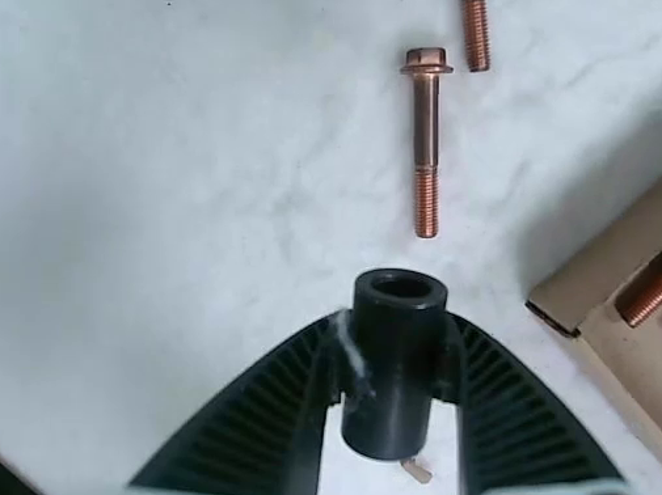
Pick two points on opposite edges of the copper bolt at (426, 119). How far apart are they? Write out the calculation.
True size ≈ 7.2 cm
Edge pixels: (426, 49), (426, 237)
Size in pixels = 237 − 49 = 188 px
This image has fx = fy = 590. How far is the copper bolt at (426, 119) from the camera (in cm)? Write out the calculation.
Depth = focal length × true size / size in pixels = 590 × 7.2 / 188 = 22.6 cm
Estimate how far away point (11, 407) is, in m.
0.235
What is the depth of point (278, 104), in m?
0.230
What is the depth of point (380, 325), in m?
0.122
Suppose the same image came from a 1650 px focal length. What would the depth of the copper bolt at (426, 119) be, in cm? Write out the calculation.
Depth = focal length × true size / size in pixels = 1650 × 7.2 / 188 = 63.2 cm
